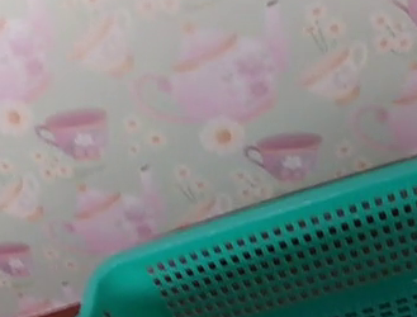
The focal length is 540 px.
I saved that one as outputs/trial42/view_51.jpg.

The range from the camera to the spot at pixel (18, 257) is 56.0 cm.
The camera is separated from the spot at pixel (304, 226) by 42.0 cm.
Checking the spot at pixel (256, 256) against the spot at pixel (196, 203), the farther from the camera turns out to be the spot at pixel (196, 203).
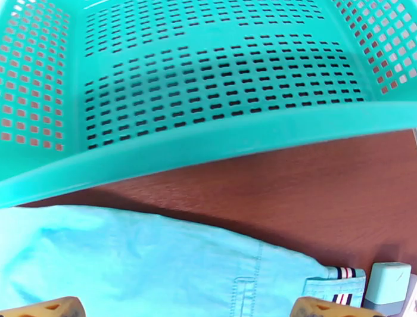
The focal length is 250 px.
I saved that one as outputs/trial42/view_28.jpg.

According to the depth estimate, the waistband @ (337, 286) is 15.5 cm from the camera.
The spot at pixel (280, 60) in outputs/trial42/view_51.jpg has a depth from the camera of 43.3 cm.
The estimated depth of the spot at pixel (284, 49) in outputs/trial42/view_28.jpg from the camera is 20.3 cm.
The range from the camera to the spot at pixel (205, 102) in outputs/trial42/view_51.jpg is 45.6 cm.
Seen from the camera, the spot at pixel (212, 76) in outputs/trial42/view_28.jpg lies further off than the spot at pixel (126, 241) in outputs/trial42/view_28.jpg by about 2.9 cm.
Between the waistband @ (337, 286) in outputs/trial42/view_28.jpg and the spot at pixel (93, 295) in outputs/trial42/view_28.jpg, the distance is 19.4 cm.
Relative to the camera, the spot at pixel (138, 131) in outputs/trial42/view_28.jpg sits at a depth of 19.3 cm.
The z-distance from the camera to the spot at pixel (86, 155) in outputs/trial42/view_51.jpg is 48.6 cm.
